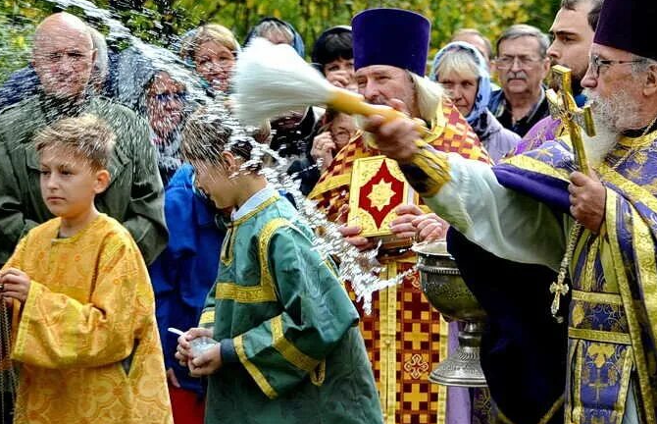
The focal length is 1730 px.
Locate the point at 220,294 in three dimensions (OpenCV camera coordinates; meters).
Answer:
(-0.39, 0.30, 6.21)

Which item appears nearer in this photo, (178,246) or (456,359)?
(456,359)

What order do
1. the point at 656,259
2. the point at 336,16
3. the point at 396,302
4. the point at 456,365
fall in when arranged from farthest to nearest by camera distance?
the point at 336,16 → the point at 396,302 → the point at 456,365 → the point at 656,259

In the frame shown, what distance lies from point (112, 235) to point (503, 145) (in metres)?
2.06

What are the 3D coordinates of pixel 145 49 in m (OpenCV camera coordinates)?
(-0.81, -0.72, 7.65)

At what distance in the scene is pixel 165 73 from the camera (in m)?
7.40

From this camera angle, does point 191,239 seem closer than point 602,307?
No

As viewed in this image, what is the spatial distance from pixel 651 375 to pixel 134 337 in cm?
246

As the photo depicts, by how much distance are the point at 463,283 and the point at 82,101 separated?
220 cm

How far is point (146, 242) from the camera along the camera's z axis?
24.6 feet

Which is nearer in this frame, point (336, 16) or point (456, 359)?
point (456, 359)

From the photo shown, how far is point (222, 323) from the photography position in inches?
244

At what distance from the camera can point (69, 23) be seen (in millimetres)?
7010

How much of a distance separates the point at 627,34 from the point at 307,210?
2.40 metres

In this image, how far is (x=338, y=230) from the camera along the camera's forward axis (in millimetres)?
7128

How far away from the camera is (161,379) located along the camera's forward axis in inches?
270

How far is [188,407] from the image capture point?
7.92m

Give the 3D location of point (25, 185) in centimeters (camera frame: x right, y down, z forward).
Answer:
(-130, -12, 746)

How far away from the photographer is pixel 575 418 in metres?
5.04

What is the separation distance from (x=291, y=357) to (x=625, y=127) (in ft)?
4.92

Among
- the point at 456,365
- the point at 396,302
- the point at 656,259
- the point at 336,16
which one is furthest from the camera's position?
the point at 336,16

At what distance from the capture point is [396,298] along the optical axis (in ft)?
24.6

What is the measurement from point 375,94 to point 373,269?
2.60 feet
